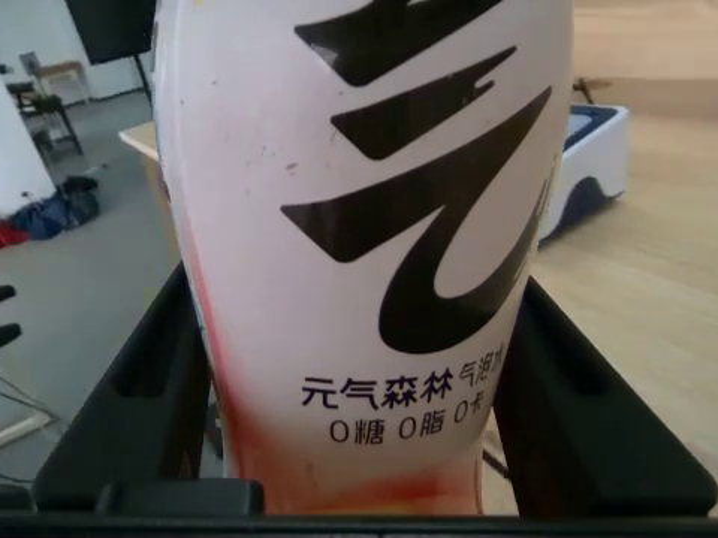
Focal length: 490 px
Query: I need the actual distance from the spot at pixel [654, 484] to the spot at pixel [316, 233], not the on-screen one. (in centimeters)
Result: Estimated: 5.7 centimeters.
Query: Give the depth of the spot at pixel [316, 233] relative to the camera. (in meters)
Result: 0.066 meters, roughly.
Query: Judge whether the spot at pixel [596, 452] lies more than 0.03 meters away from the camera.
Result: yes
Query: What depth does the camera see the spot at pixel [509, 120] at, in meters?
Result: About 0.065 meters from the camera.
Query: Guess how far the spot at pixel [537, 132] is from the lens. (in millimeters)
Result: About 68 millimeters from the camera.
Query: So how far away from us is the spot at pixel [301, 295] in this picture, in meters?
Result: I'd estimate 0.070 meters.
